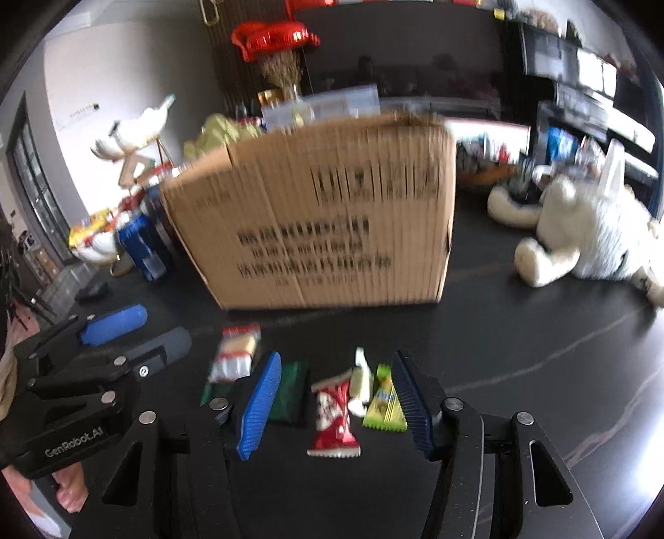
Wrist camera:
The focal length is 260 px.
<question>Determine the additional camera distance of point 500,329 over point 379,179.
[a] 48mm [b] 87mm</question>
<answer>a</answer>
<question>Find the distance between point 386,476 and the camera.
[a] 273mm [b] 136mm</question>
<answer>b</answer>
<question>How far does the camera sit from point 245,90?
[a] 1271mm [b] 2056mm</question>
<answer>a</answer>
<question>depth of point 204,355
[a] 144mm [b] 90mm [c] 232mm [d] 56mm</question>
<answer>c</answer>
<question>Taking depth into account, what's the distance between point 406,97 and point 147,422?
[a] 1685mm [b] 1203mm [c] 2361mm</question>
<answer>a</answer>
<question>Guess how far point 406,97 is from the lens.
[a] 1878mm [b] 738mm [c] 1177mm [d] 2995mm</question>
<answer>c</answer>
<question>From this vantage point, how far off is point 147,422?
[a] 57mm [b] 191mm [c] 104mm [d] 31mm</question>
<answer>a</answer>
